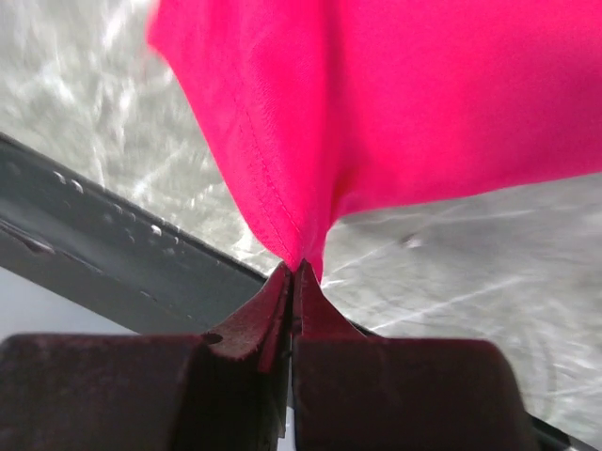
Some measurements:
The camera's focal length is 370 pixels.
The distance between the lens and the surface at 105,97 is 18cm.
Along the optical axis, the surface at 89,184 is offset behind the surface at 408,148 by 6cm.
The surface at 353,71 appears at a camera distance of 14cm.
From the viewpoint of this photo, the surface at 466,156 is 15cm away.
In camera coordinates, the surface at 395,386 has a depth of 3cm.
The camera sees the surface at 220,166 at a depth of 18cm.
